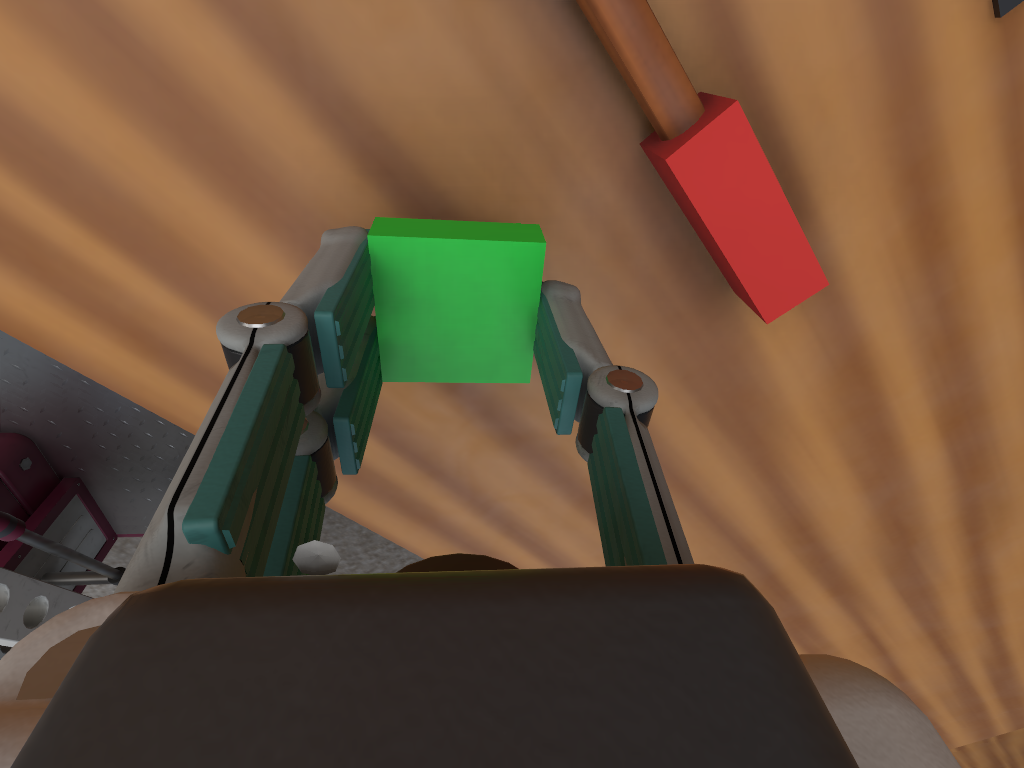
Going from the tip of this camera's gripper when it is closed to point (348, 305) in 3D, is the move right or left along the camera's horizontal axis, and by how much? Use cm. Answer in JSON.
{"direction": "left", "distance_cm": 1.9}

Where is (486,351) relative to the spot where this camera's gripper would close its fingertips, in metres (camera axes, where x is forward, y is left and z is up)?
(0.010, -0.007, -0.003)

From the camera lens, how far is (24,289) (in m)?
0.168

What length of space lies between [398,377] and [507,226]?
0.175 feet

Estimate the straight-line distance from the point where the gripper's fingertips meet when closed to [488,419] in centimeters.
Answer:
9.4

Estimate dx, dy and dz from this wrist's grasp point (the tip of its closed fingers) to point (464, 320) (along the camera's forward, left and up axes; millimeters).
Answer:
(3, -2, 5)

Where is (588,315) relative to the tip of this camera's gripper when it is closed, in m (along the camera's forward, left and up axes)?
(0.062, -0.045, 0.014)

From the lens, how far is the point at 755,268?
0.513 feet

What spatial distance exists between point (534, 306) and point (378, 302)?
0.137ft

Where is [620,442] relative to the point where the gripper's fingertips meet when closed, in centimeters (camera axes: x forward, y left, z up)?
(-4.3, -3.4, -2.3)

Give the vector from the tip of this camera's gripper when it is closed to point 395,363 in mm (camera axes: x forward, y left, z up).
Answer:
(10, 19, -7)

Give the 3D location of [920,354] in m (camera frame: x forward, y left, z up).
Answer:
(0.220, -0.184, 0.013)

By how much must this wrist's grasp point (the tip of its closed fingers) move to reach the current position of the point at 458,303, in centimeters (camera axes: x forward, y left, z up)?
(0.0, 0.0, 0.9)

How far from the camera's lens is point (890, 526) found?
0.300 meters

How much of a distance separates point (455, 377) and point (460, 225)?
43 mm

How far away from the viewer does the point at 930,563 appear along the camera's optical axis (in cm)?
33.1

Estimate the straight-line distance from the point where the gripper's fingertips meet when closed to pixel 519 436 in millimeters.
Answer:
106

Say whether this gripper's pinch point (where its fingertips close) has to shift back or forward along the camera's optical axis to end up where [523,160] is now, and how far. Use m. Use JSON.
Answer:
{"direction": "forward", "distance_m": 0.026}

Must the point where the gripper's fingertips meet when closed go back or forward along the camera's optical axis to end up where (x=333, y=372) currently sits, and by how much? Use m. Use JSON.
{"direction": "back", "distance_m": 0.032}

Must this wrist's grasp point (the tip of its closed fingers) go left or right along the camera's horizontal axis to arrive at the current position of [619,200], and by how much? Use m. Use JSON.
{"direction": "right", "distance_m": 0.051}
